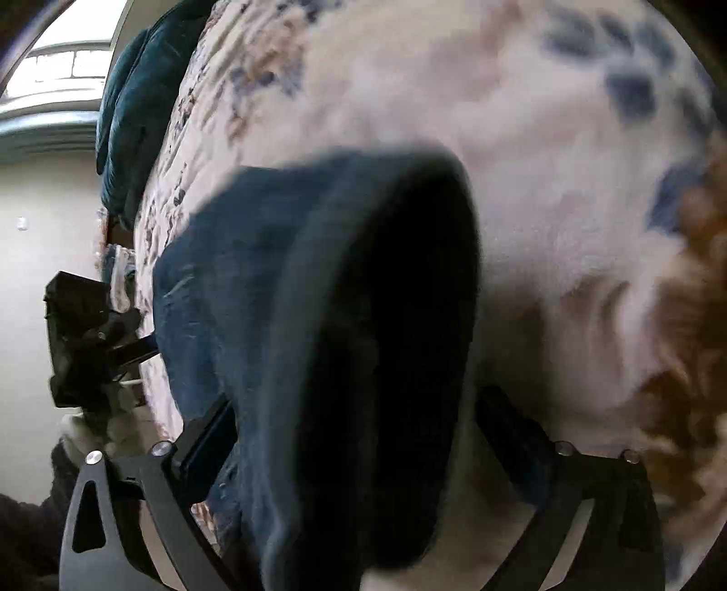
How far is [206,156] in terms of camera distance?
281mm

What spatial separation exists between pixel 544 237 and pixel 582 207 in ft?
0.07

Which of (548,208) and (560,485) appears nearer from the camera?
(560,485)

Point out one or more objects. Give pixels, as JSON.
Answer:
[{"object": "pants", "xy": [236, 282]}]

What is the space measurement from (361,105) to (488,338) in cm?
14.5

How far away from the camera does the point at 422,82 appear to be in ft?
0.36

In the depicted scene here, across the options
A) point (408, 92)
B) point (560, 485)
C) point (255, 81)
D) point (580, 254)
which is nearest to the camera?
point (560, 485)

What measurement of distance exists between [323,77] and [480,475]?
264mm

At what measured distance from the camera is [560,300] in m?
0.08

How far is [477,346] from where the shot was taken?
0.11 m

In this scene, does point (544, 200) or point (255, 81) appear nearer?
point (544, 200)

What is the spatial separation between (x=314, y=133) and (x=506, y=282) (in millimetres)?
152

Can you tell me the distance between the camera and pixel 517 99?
0.267 ft

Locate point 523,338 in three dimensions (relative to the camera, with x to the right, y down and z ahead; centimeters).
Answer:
(6.2, 1.1, 9.5)

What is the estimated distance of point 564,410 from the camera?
0.273 ft

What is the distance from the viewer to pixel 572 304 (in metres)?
0.08

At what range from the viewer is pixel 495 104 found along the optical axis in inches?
3.48

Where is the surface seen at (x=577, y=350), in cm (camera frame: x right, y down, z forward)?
(7.9, 1.5, 8.0)
